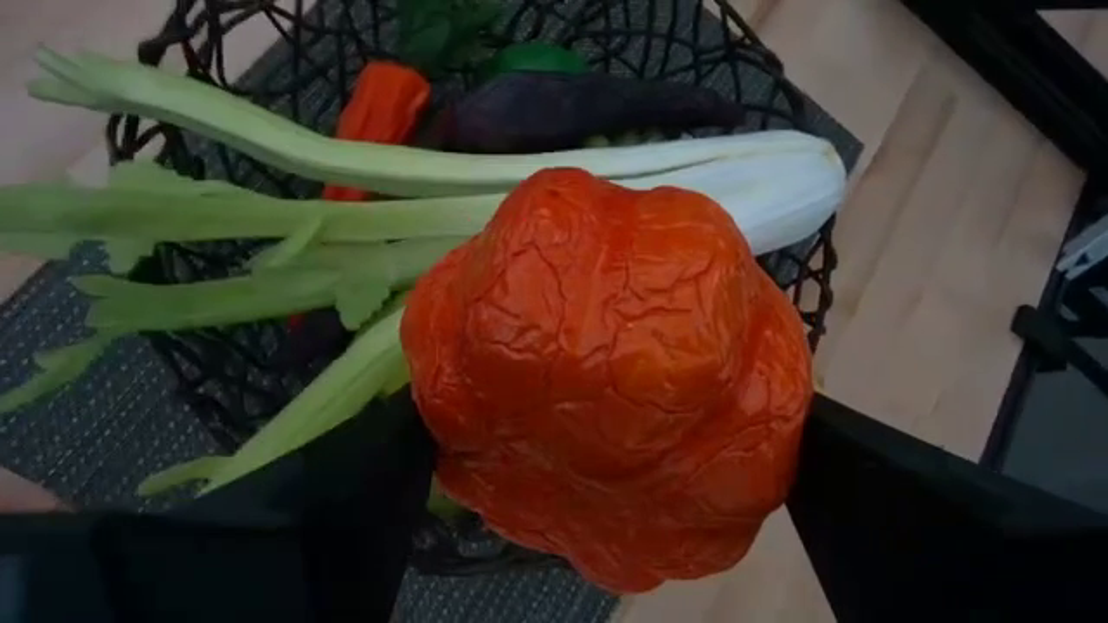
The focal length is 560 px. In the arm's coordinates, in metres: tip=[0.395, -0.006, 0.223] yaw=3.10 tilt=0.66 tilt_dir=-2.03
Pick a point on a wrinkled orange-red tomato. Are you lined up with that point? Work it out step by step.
Wrinkled orange-red tomato: pixel (606, 374)
Spot straight below the gripper: (609, 415)
Gap right in the image ~ -0.014 m
Gap up in the image ~ 0.002 m
Image right, in the arm's axes = (cos(yaw), sin(yaw)) = (cos(3.10), sin(3.10)) = (-0.999, 0.042)
Image up, in the arm's axes = (-sin(yaw), cos(yaw)) = (-0.042, -0.999)
Move = gap right * image right + gap up * image up = -0.014 * (-0.999, 0.042) + 0.002 * (-0.042, -0.999) = (0.014, -0.003) m
Goal = tip + move = (0.395, -0.006) + (0.014, -0.003) = (0.409, -0.009) m
Distance to move = sqrt(0.014**2 + (-0.003)**2) = 0.014 m
Lined up (within 0.02 m)? 0.014 < 0.02, so yes
